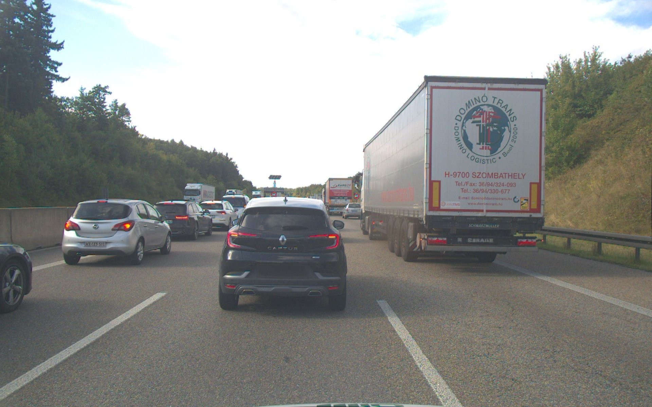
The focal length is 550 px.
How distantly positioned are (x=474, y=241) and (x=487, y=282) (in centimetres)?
104

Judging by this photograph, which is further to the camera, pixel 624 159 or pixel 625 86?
pixel 625 86

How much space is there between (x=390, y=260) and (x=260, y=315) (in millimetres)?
7374

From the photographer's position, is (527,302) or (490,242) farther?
(490,242)

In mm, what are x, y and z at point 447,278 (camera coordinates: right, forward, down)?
(2391, 11272, 1530)

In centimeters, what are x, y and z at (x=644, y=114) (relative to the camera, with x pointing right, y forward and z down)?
(1909, 3347, -500)

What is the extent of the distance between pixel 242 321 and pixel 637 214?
19.1 meters

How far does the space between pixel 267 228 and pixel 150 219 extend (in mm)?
7447

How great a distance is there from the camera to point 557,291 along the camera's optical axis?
974cm

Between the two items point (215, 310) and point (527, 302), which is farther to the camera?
point (527, 302)

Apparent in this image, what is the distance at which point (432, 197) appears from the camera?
11081 millimetres

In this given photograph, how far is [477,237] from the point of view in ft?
38.0

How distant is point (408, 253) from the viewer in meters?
14.1

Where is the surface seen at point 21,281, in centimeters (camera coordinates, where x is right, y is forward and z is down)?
(-420, 742, 105)

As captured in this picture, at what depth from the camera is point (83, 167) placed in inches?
2786

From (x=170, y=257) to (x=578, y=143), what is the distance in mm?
29408

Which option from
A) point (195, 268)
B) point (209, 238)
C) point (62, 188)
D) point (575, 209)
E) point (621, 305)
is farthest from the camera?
point (62, 188)

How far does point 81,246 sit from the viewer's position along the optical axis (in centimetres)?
1214

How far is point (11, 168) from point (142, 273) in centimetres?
5314

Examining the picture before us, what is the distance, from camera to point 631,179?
2669cm

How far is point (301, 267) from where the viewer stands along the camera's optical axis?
7130 mm

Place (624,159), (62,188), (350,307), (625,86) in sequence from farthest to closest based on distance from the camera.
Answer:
(62,188), (625,86), (624,159), (350,307)

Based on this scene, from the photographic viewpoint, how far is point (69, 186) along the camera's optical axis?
218 feet
